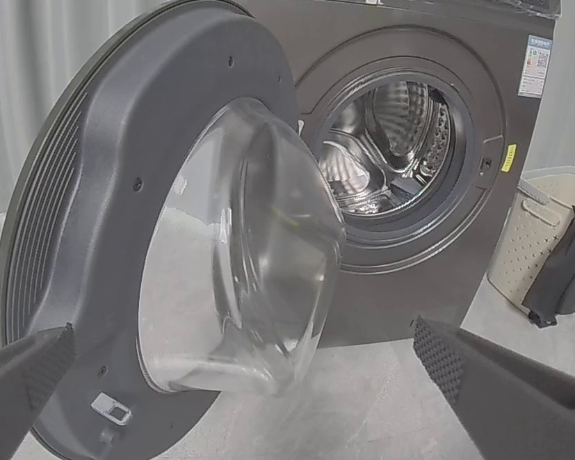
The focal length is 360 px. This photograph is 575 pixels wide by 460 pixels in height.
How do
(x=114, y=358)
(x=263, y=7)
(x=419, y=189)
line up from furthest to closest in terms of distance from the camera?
(x=419, y=189), (x=263, y=7), (x=114, y=358)

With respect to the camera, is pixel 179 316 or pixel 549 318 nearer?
pixel 179 316

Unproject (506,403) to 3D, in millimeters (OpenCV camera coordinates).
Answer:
(49, 40, 75)

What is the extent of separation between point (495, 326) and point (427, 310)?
288 millimetres

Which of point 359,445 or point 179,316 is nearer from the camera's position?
point 179,316

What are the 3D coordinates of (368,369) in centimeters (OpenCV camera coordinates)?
(18.4, 31.8, 82.1)

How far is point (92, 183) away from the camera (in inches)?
6.99

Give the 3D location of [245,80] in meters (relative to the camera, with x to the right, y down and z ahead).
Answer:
(-0.034, -0.126, 0.288)

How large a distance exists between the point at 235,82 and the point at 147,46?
0.311ft

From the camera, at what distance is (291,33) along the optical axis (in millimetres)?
468

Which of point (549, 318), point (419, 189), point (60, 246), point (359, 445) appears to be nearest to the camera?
point (60, 246)

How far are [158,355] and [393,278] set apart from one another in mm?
591

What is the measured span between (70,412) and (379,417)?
0.668 metres

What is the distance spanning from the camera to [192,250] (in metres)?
0.240

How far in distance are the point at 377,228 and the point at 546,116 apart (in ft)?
3.832

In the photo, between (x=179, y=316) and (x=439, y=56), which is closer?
(x=179, y=316)

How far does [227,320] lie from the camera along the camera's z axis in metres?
0.255

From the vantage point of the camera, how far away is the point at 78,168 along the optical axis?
176 mm

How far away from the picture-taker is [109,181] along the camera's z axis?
7.00 inches

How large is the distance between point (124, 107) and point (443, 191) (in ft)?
2.163

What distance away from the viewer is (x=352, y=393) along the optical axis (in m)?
0.767

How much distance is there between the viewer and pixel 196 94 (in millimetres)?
225

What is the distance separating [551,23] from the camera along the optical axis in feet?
1.702
